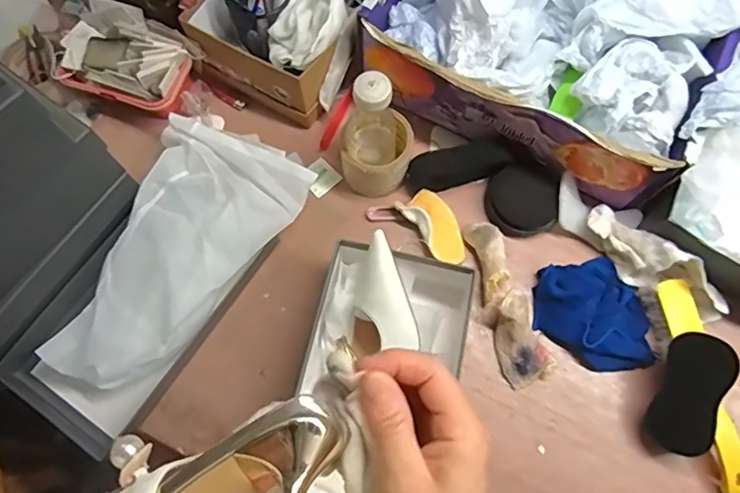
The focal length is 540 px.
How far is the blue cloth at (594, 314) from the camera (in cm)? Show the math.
Endpoints: (533, 322), (649, 322)
True size ≈ 13.5 cm
Size in pixels = 649 − 533 = 116 px
Depth = focal length × true size ÷ size in pixels = 540 × 13.5 ÷ 116 = 62.8 cm
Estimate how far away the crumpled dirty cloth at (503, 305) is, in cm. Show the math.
Endpoints: (478, 223), (532, 383)
True size ≈ 19.7 cm
Size in pixels = √((532 − 478)² + (383 − 223)²) = 169 px
Depth = focal length × true size ÷ size in pixels = 540 × 19.7 ÷ 169 = 62.9 cm
